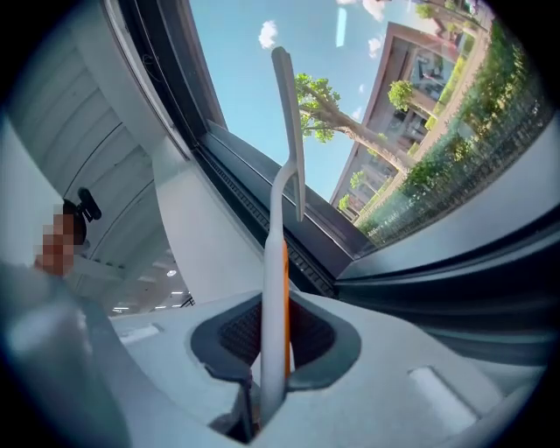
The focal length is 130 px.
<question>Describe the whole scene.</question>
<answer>A fisheye view shows a gripper with dark pads holding a white and orange tool with a long, thin crosspiece at its end, in front of a dark-framed window. Outside are a blue sky with small clouds, trees, a hedge and a building. Inside, on the left, there is a pale ceiling and a person whose face is pixelated.</answer>
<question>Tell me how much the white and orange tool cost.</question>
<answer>The photo doesn't show what the tool cost, so I can't tell.</answer>
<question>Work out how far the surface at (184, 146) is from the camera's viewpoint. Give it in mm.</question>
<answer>436 millimetres</answer>
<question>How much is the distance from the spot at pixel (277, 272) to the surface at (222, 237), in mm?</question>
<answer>291 millimetres</answer>
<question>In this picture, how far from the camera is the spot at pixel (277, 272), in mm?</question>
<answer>93 millimetres</answer>
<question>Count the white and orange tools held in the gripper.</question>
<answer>There is one white and orange tool in the gripper.</answer>
